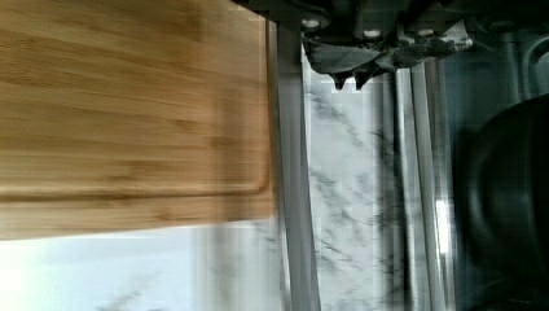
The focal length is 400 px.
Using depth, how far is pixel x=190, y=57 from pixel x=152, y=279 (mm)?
117
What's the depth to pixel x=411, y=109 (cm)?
32.5
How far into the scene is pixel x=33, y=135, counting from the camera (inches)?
6.4
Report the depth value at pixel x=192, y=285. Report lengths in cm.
22.1
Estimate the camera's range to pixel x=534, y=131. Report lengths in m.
0.304
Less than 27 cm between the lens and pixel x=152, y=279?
yep
